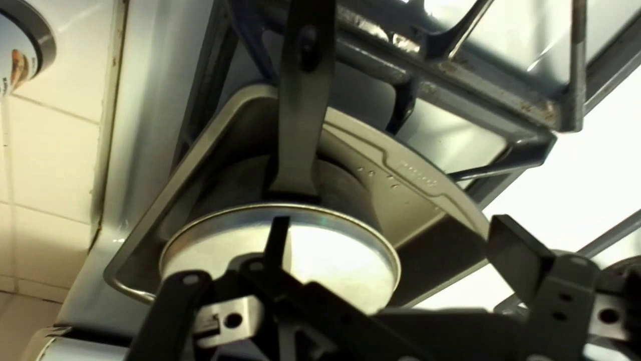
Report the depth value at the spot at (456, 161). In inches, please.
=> About 13.0 in.
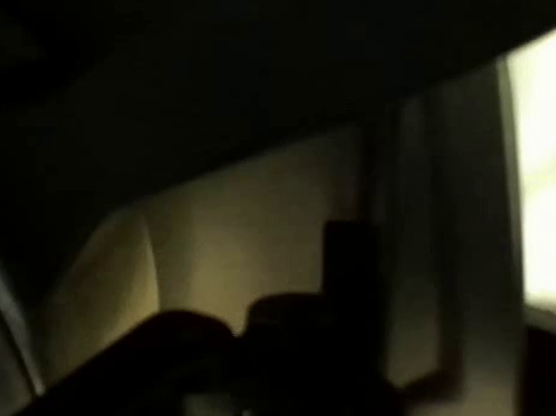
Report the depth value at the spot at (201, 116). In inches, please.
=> About 4.0 in.
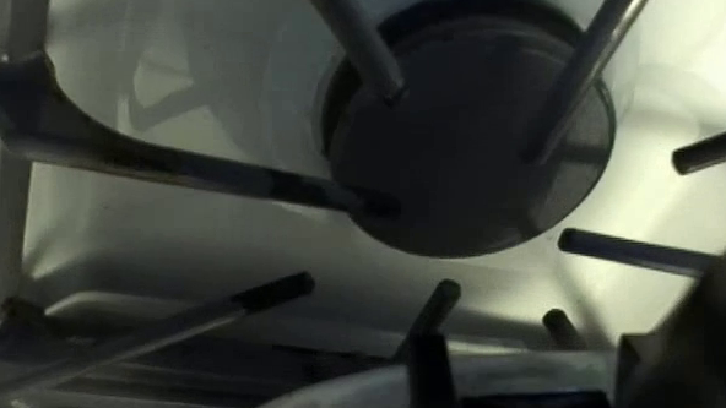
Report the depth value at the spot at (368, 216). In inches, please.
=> About 9.3 in.
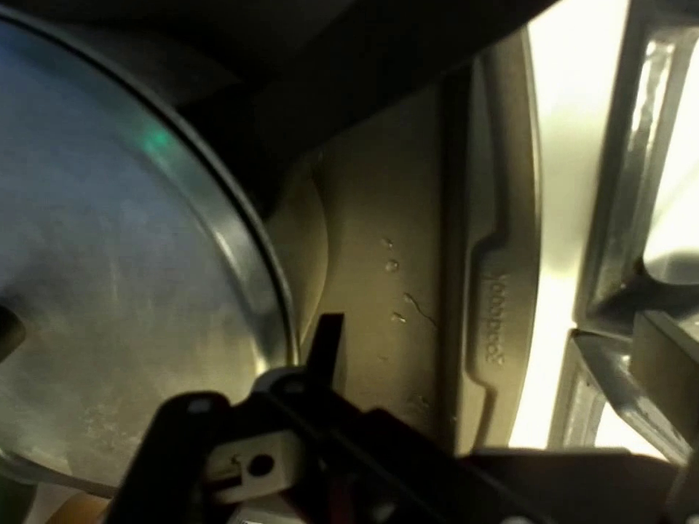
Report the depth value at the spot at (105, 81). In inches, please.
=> About 4.6 in.
